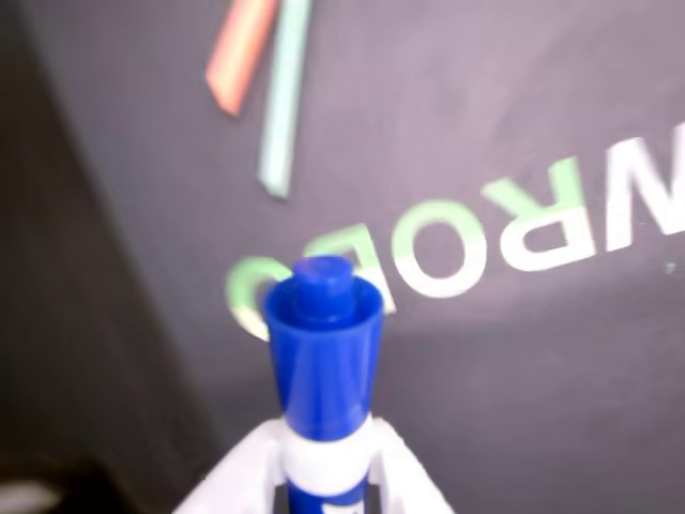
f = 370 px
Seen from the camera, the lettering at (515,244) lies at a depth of 0.154 m.
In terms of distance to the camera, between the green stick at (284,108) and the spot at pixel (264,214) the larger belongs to the spot at pixel (264,214).
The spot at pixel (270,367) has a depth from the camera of 0.192 m.
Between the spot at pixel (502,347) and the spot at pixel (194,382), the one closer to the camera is the spot at pixel (502,347).
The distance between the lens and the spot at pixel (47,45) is 0.169 m.
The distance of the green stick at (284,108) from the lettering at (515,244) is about 0.109 m.
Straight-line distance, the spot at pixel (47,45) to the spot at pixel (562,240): 0.244 m.
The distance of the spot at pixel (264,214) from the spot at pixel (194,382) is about 0.104 m.
